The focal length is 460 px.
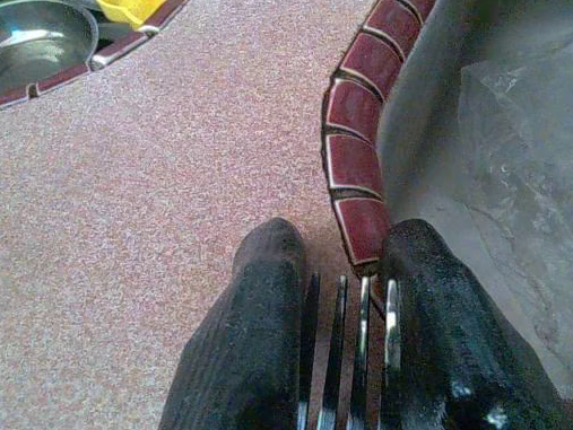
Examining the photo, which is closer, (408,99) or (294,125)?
(294,125)

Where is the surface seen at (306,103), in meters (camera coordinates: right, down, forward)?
(0.006, -0.032, 0.129)

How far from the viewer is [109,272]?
0.355ft

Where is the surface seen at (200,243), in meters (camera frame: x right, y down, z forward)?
(-0.021, 0.007, 0.110)

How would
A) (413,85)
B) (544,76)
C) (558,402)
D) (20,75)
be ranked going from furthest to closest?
(20,75) > (544,76) > (413,85) > (558,402)

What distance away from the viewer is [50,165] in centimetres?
12.7

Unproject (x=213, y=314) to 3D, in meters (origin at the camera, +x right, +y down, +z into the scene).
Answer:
(-0.012, 0.016, 0.073)

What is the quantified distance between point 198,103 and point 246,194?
36mm

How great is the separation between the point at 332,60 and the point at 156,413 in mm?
106

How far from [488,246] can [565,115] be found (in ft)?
0.292

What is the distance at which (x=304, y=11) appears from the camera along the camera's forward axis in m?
0.150

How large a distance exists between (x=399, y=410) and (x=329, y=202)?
53 millimetres

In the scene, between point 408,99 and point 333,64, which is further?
point 408,99

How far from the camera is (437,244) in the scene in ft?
0.285

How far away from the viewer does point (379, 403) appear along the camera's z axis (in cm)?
8.4

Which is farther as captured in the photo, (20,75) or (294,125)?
(20,75)

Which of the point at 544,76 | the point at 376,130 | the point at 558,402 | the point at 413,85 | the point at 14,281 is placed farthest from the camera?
the point at 544,76

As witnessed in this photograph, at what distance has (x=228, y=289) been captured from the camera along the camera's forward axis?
0.259ft

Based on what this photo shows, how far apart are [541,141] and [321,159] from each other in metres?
0.206

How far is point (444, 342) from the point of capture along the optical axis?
6.1 cm

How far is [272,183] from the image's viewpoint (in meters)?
0.116

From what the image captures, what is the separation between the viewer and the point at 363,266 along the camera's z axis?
3.97 inches

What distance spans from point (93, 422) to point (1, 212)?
0.062m
